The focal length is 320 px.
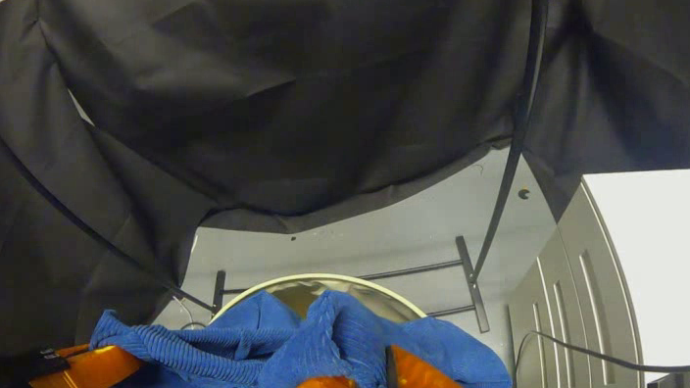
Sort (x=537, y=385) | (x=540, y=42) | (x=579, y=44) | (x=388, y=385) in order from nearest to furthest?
(x=388, y=385), (x=540, y=42), (x=537, y=385), (x=579, y=44)

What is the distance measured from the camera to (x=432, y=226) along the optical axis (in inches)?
42.96

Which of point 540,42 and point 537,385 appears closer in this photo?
point 540,42

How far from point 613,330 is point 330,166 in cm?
98.8

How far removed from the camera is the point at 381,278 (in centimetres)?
102.6

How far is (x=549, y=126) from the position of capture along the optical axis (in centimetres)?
97.2

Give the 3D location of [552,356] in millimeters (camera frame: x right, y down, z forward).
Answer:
(372, 335, 407)

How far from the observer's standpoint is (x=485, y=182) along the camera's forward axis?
3.738 ft

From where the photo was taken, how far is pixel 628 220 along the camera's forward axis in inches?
10.77

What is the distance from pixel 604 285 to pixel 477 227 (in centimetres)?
77.2

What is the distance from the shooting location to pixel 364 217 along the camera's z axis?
47.66 inches

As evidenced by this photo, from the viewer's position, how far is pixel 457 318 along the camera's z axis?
2.763ft

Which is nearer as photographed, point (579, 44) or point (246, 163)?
point (579, 44)

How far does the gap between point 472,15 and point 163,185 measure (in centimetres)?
127.3

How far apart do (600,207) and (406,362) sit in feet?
1.153

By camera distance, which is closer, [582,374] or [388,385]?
[388,385]

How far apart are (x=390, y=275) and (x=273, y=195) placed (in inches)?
21.30

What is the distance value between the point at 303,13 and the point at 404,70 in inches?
13.48

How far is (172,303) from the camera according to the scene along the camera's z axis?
1.106 m

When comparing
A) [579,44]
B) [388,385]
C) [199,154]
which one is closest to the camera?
[388,385]

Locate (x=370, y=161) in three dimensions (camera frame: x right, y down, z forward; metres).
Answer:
(0.091, -0.133, 1.114)

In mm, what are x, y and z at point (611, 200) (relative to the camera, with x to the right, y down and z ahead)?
(344, 4, 300)

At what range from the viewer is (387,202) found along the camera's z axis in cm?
119.3
